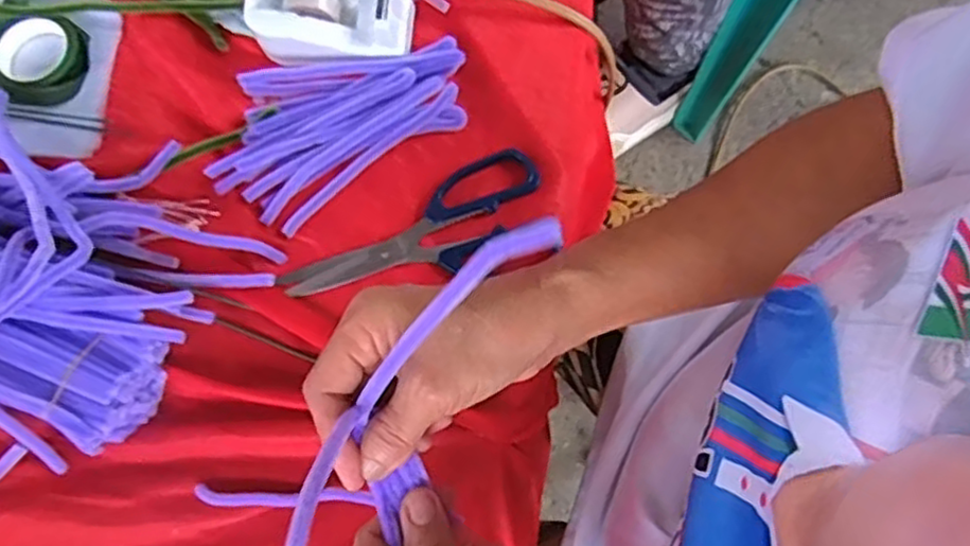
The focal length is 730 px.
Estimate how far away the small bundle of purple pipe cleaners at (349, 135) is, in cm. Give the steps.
Endpoints: (215, 189), (453, 38)
Physical size ≈ 17.8 cm
Size in pixels = √((453 − 215)² + (189 − 38)²) = 282 px
Depth = focal length × physical size ÷ size in pixels = 730 × 17.8 ÷ 282 = 46.1 cm
